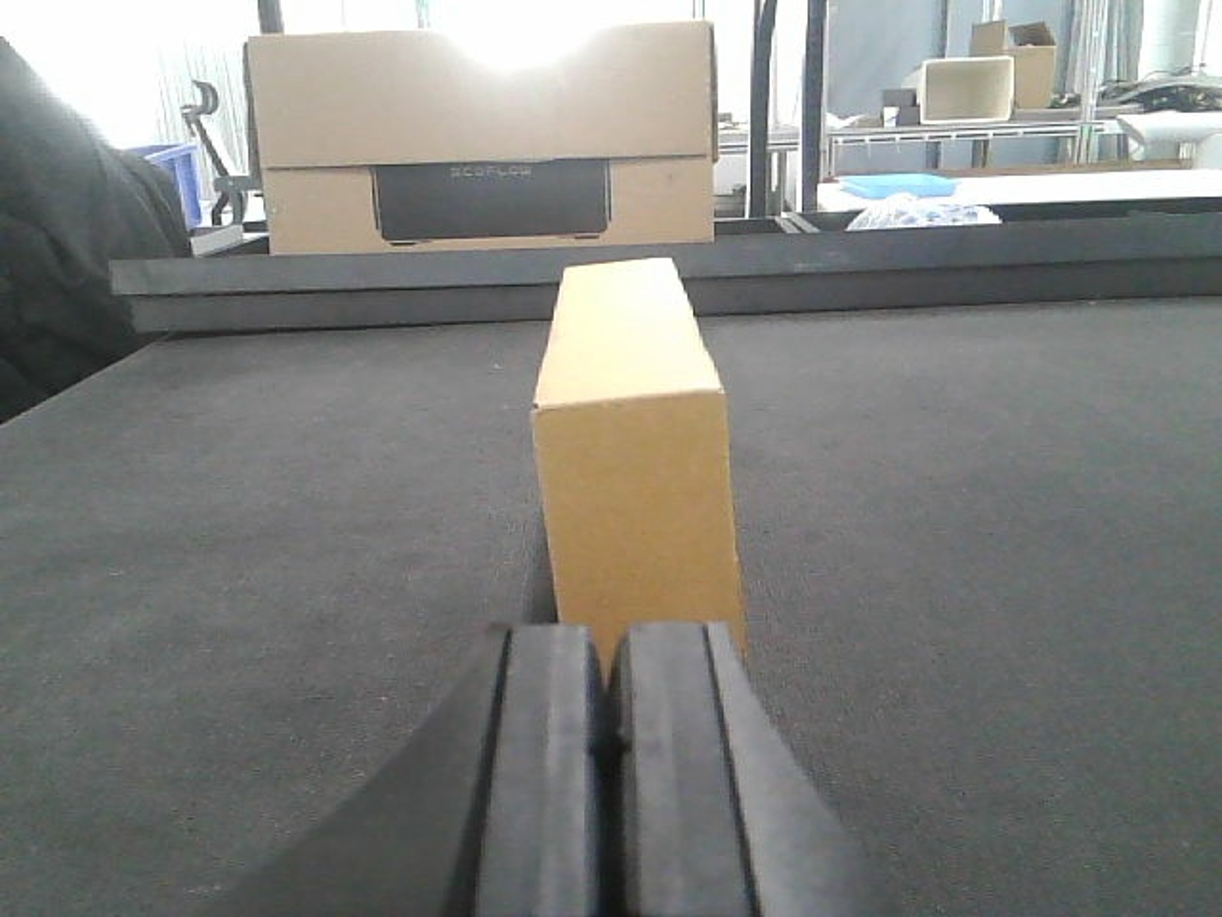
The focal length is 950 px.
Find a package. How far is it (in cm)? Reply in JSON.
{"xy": [632, 461], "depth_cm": 26.2}
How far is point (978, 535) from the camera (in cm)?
49.3
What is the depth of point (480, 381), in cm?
80.2
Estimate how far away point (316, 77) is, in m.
0.952
